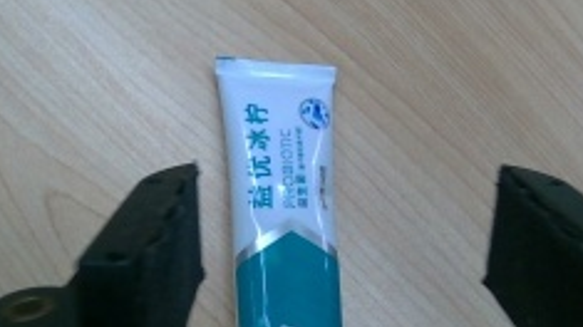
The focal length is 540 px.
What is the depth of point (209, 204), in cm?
19.4
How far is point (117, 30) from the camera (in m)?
0.203
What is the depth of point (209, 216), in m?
0.193
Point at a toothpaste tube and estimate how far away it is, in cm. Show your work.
Pixel: (286, 281)
Edge pixels: (237, 262), (336, 259)
Apparent size = √((336 - 237)² + (262 - 259)²) = 99 px
Actual size ≈ 3.3 cm
Distance = focal length · actual size / apparent size = 540 · 3.3 / 99 = 18.0 cm
